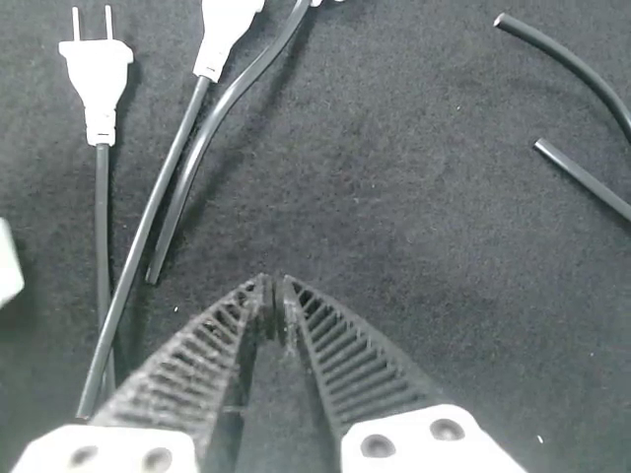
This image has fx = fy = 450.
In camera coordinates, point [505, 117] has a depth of 17.4 cm.
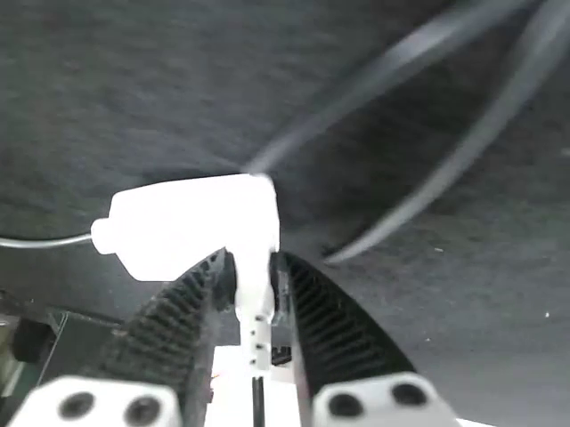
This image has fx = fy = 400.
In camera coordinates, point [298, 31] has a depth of 7.8 cm.
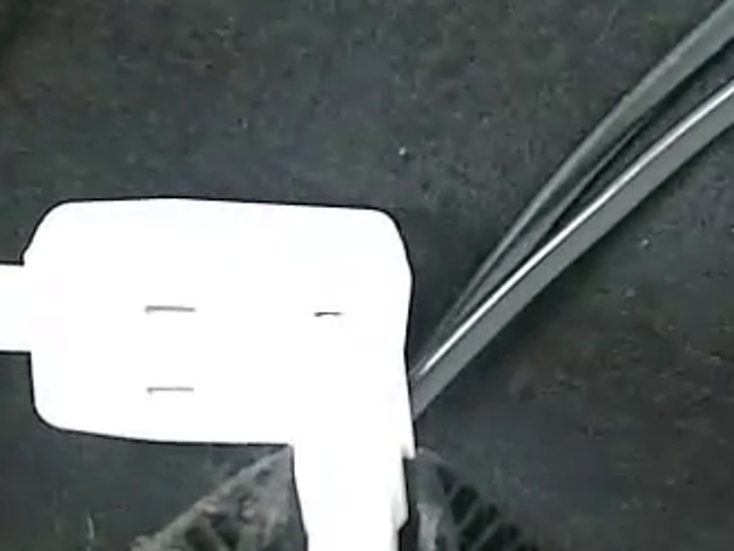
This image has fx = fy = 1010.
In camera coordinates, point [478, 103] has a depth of 13.8 cm.
